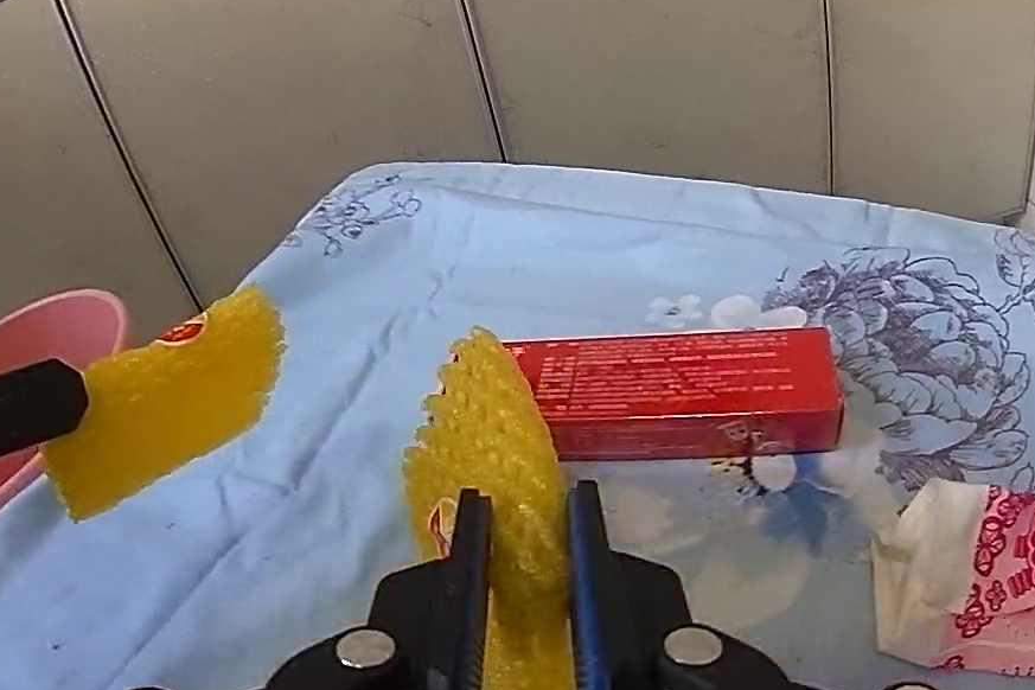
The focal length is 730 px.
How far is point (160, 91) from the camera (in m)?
0.66
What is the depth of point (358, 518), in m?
0.25
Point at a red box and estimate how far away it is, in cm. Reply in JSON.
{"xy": [715, 390], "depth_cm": 22.5}
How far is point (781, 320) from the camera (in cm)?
27.7
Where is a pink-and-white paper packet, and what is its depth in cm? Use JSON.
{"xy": [992, 577], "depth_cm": 14.8}
